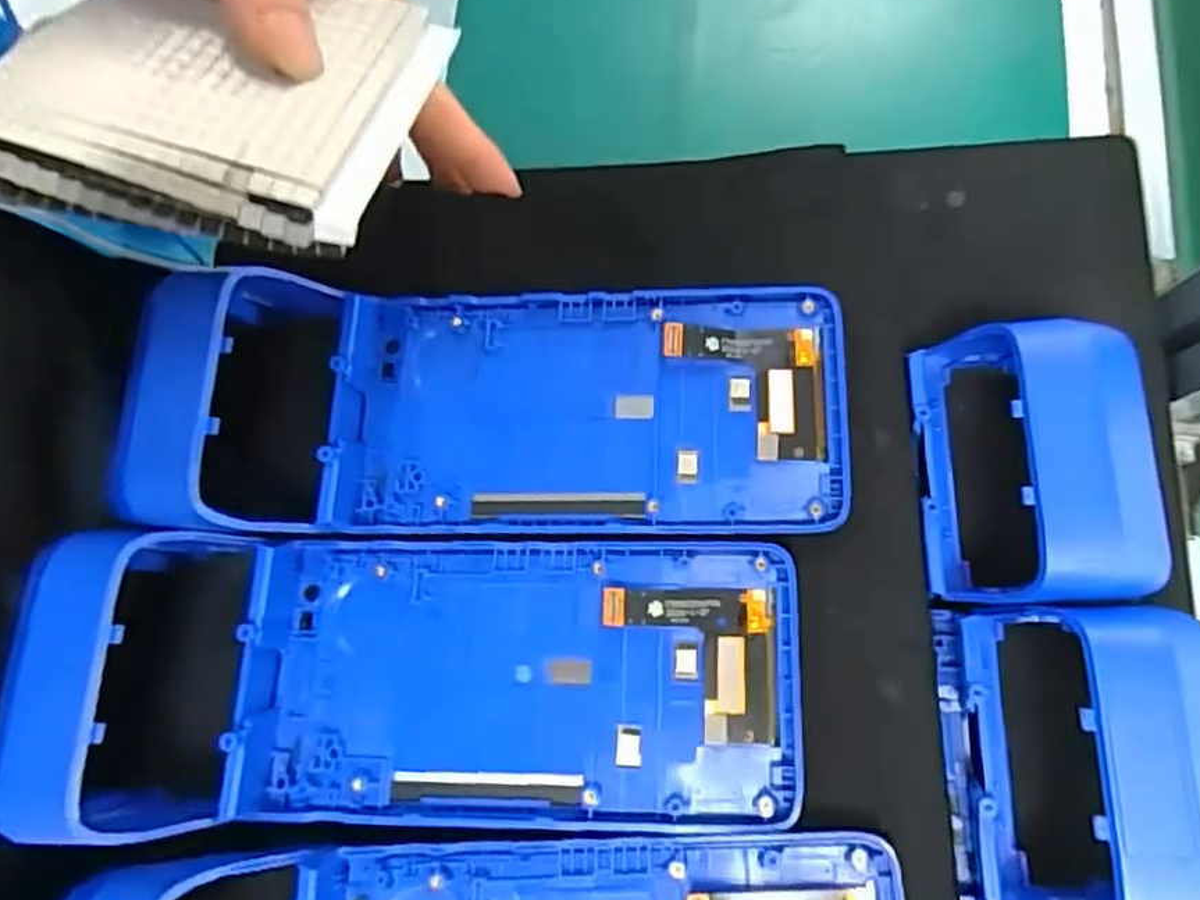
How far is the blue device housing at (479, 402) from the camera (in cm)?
27.5
